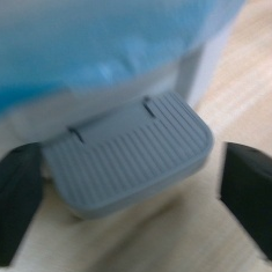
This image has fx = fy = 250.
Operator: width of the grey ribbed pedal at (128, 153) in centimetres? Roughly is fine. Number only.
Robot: 6
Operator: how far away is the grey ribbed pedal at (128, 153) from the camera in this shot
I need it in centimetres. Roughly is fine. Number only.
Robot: 11
